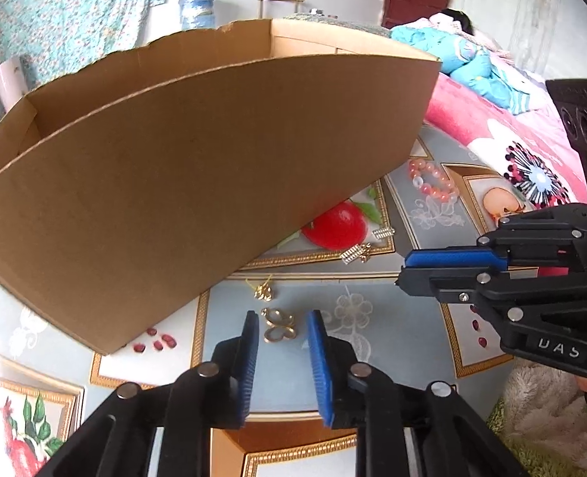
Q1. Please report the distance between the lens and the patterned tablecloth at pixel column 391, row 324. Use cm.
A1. 13.6 cm

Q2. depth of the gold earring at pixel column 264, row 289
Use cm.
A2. 14.4 cm

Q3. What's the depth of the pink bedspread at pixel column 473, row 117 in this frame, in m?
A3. 0.317 m

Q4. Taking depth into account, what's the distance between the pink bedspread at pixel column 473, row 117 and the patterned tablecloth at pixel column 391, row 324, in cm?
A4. 38.2 cm

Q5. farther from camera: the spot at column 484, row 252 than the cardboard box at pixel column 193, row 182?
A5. yes

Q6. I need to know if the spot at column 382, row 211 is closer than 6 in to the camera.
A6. no

